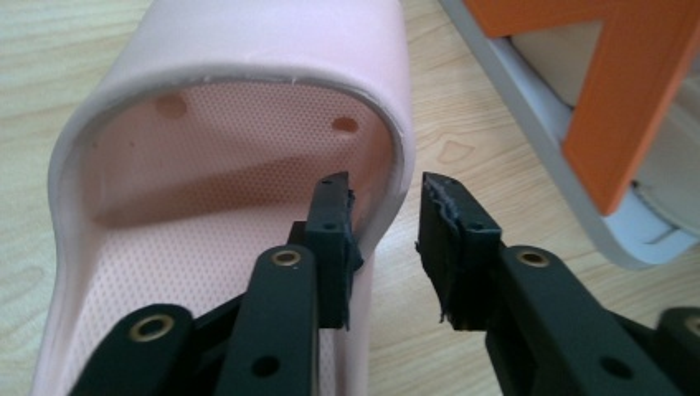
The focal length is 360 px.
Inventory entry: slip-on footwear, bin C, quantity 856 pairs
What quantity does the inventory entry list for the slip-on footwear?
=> 856 pairs
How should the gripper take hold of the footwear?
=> Pinch the edge of its strap gently.
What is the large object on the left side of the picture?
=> It is a pale pink slip-on slipper.
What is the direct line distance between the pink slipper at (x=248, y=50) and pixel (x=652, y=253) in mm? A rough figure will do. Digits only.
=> 197
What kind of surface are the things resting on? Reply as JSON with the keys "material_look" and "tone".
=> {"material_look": "wood grain", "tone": "light"}
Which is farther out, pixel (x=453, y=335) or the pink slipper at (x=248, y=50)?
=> pixel (x=453, y=335)
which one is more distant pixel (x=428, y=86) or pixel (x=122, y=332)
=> pixel (x=428, y=86)
